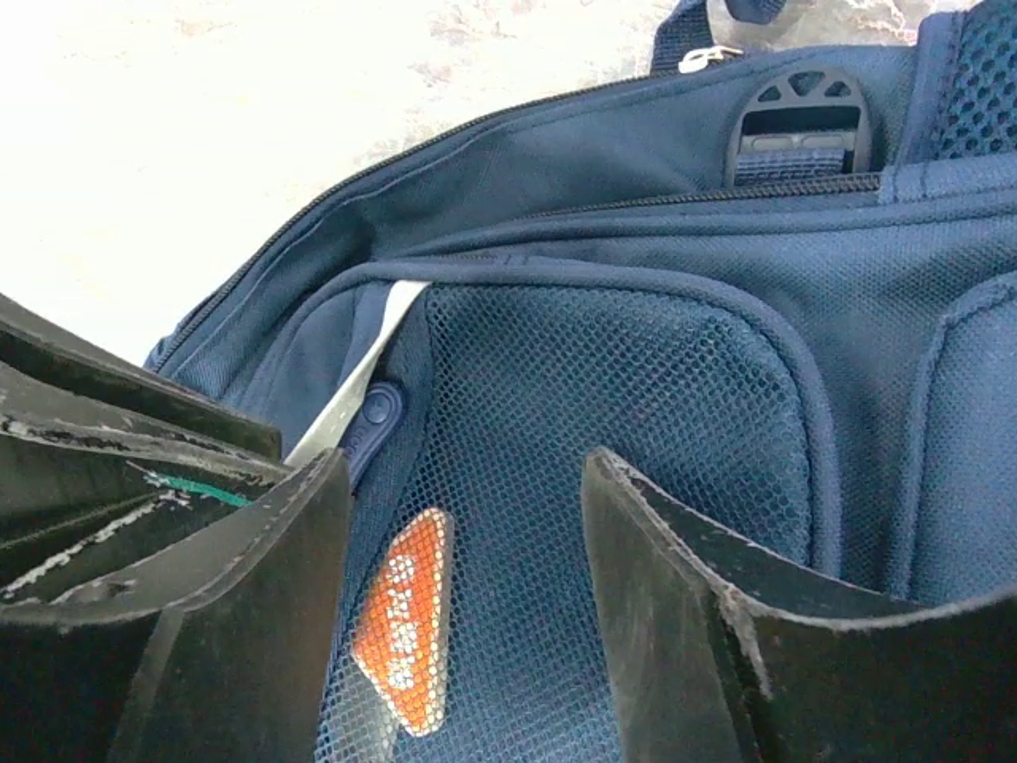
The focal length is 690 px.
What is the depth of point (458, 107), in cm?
26.0
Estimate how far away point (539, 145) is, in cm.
19.6
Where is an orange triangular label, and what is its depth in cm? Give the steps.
Location: (399, 650)
Endpoints: (396, 717), (404, 529)
Size in pixels = √((404 - 396)² + (717 - 529)²) = 188 px
Actual size ≈ 4.6 cm
Depth = focal length × actual size / size in pixels = 690 × 4.6 / 188 = 16.9 cm
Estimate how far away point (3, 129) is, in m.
0.411
